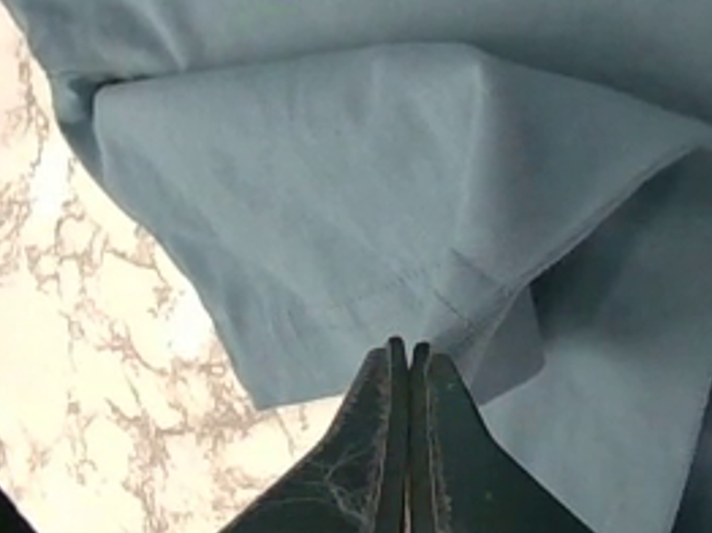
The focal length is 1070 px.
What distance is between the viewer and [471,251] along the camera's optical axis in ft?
0.692

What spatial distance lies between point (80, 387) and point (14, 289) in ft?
0.147

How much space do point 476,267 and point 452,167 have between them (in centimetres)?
2.6

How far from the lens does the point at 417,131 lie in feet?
0.756

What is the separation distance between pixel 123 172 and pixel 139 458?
115 millimetres

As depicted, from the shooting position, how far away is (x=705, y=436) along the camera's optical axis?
0.215 metres

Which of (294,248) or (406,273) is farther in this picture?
(294,248)

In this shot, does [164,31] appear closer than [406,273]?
No

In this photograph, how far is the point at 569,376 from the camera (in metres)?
0.232

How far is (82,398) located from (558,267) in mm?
225

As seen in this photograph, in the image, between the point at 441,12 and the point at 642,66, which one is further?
the point at 441,12

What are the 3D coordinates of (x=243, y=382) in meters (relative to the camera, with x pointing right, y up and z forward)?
(-0.033, -0.034, 0.315)

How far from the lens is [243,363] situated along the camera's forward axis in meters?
0.312

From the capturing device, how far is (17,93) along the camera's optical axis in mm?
352

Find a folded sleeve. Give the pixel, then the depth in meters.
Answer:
[430,191], 0.235 meters

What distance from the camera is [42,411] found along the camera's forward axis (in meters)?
0.418

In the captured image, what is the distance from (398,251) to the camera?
0.252 metres

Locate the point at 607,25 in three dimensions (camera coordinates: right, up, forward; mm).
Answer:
(48, 46, 198)
